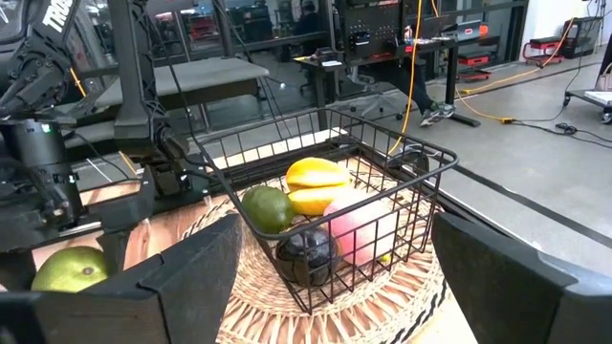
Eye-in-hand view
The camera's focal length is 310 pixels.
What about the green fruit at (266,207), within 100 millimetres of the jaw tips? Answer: no
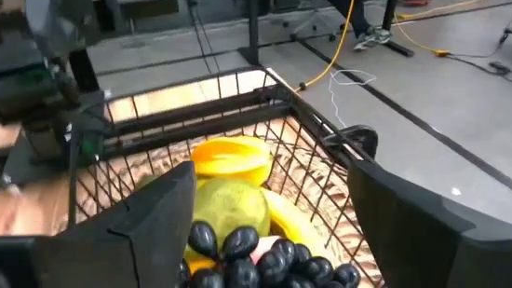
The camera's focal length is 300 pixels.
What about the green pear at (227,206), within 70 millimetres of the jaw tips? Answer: no
